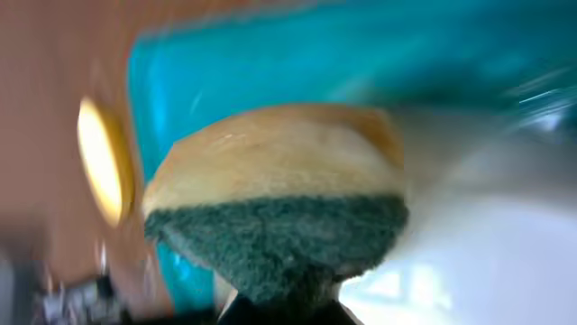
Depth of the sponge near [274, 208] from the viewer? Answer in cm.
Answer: 6.9 cm, roughly.
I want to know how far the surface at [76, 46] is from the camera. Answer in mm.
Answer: I'd say 467 mm.
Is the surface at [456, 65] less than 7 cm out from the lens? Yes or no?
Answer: no
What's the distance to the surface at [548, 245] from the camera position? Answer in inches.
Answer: 4.0 in or so.
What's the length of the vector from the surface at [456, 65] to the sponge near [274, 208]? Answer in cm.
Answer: 9.0 cm
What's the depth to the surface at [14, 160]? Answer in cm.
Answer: About 58.4 cm.
